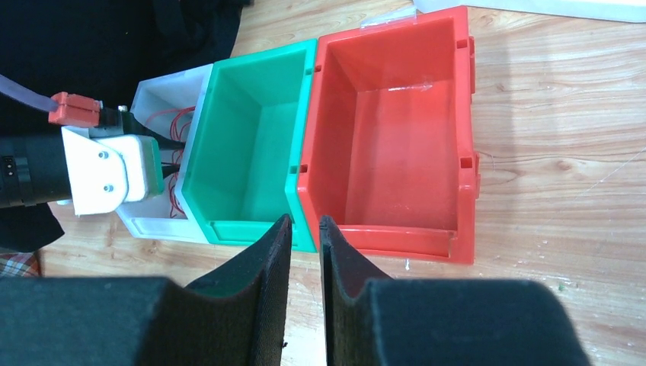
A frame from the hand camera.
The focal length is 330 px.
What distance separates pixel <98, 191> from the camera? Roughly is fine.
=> 20 cm
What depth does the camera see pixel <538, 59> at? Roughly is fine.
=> 28 cm
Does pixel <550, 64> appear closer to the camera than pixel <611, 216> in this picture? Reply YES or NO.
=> NO
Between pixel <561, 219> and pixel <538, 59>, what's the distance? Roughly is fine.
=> 14 cm
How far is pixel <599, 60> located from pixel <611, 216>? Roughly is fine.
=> 13 cm
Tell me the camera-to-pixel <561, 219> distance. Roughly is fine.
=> 23 cm
